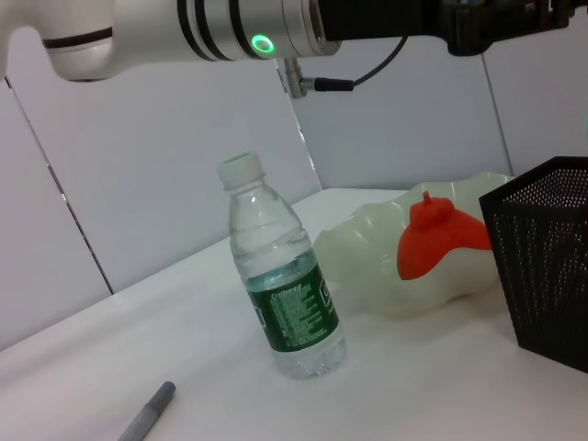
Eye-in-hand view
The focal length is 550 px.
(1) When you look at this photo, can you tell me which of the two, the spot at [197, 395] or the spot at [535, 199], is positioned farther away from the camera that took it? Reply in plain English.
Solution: Checking the spot at [197, 395] against the spot at [535, 199], the farther from the camera turns out to be the spot at [197, 395].
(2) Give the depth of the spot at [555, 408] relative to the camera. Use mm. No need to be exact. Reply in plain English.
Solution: The camera sees the spot at [555, 408] at a depth of 314 millimetres.
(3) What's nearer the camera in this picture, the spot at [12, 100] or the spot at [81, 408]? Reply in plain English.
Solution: Looking at the spot at [12, 100] and the spot at [81, 408], the camera sits closer to the spot at [81, 408].
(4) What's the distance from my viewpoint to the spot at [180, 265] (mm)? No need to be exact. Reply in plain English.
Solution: Seen from the camera, the spot at [180, 265] lies at a depth of 870 millimetres.
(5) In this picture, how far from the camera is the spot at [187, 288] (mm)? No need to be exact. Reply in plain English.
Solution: From the viewpoint of this photo, the spot at [187, 288] is 743 millimetres away.
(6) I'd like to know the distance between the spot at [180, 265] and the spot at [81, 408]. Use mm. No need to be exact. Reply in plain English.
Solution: In the real scene, the spot at [180, 265] and the spot at [81, 408] are separated by 365 millimetres, point to point.
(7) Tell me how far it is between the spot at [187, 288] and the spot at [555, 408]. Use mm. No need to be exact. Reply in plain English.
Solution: From the spot at [187, 288] to the spot at [555, 408] it is 520 millimetres.
